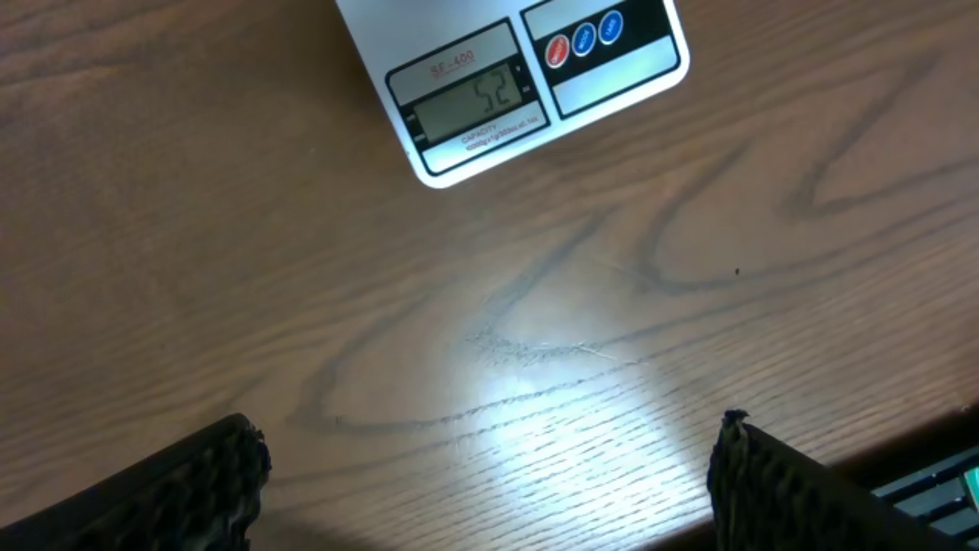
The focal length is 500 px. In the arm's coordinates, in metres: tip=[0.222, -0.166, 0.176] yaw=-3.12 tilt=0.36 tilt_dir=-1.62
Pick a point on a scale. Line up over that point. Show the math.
Scale: pixel (497, 71)
Where the gripper would land: (482, 304)
Offset right in the image ≈ 0.006 m
Offset up in the image ≈ 0.121 m
Image right, in the arm's axes = (cos(yaw), sin(yaw)) = (cos(-3.12), sin(-3.12)) = (-1.000, -0.022)
Image up, in the arm's axes = (-sin(yaw), cos(yaw)) = (0.022, -1.000)
Move = offset right × image right + offset up × image up = 0.006 × (-1.000, -0.022) + 0.121 × (0.022, -1.000) = (-0.003, -0.121) m
Target = tip + move = (0.222, -0.166) + (-0.003, -0.121) = (0.219, -0.287) m
Length of the move = √((-0.003)² + (-0.121)²) = 0.121 m
Lined up before the move (within 0.02 m)? 0.121 ≥ 0.02, so no
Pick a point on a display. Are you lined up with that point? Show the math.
Display: pixel (484, 97)
Where the gripper would land: (482, 304)
Offset right in the image ≈ -0.001 m
Offset up in the image ≈ 0.108 m
Image right, in the arm's axes = (cos(yaw), sin(yaw)) = (cos(-3.12), sin(-3.12)) = (-1.000, -0.022)
Image up, in the arm's axes = (-sin(yaw), cos(yaw)) = (0.022, -1.000)
Move = offset right × image right + offset up × image up = -0.001 × (-1.000, -0.022) + 0.108 × (0.022, -1.000) = (0.003, -0.108) m
Target = tip + move = (0.222, -0.166) + (0.003, -0.108) = (0.225, -0.274) m
Length of the move = √(0.003² + (-0.108)²) = 0.108 m
Lined up (within 0.02 m)? 0.108 ≥ 0.02, so no
